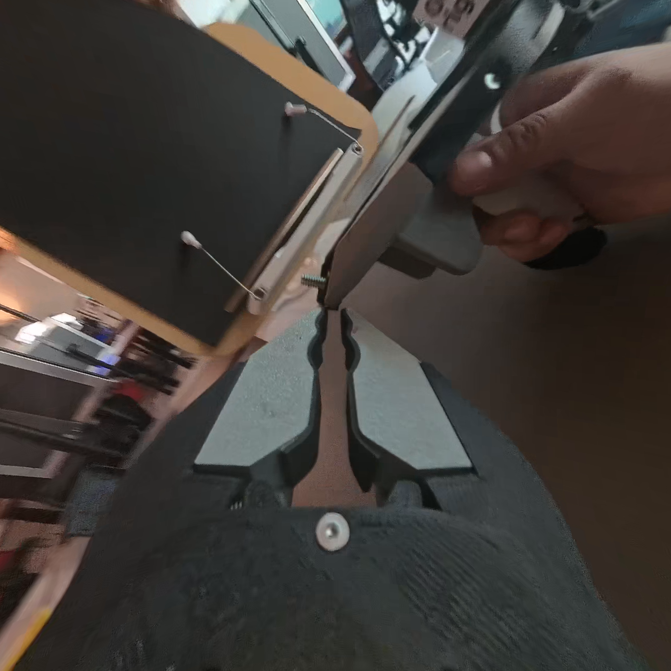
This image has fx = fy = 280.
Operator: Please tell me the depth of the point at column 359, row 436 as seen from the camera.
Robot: 7.1 centimetres
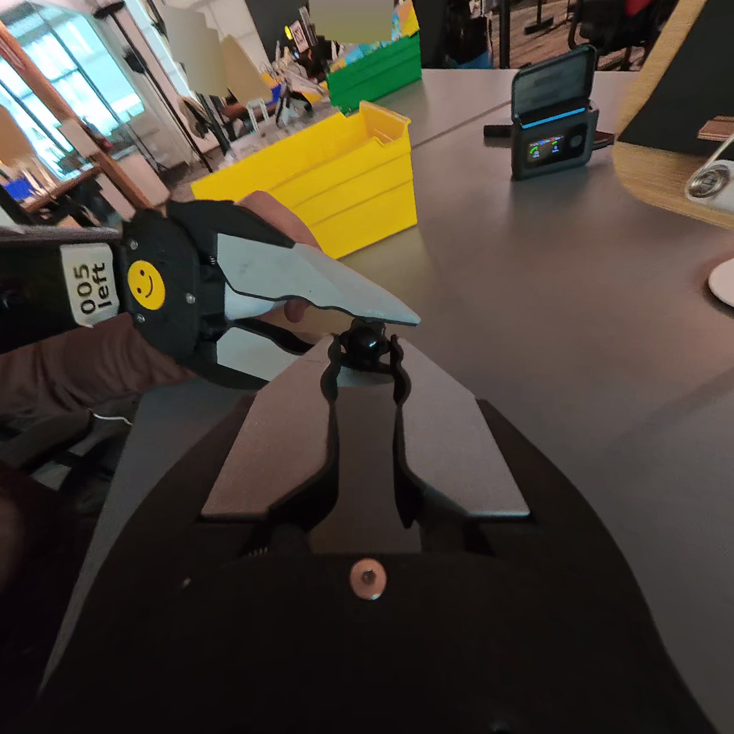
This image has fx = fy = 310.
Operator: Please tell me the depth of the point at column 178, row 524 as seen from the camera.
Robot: 6.1 centimetres
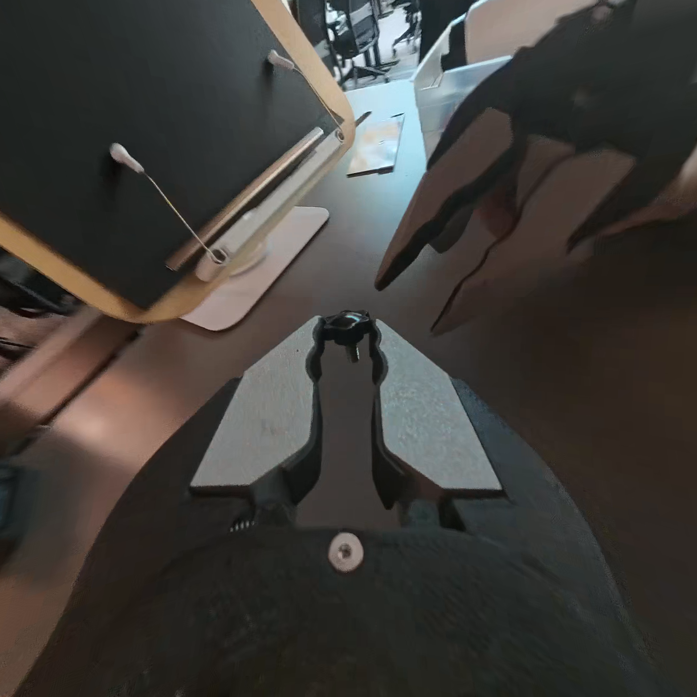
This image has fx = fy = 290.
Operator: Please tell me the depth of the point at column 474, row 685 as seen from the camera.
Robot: 3.8 centimetres
